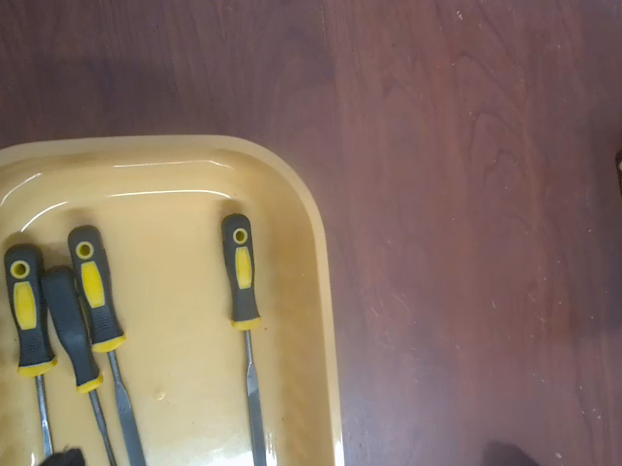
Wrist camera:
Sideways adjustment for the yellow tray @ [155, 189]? left 7.6 cm
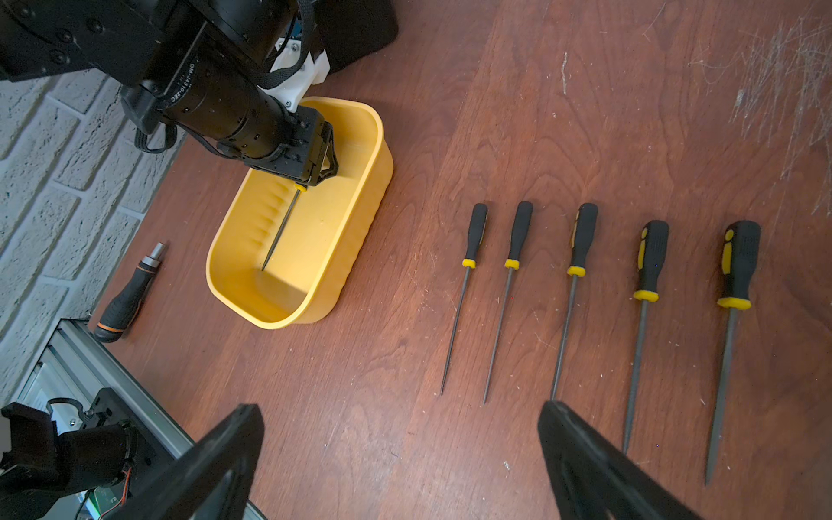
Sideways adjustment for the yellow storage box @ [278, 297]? left 15.7 cm
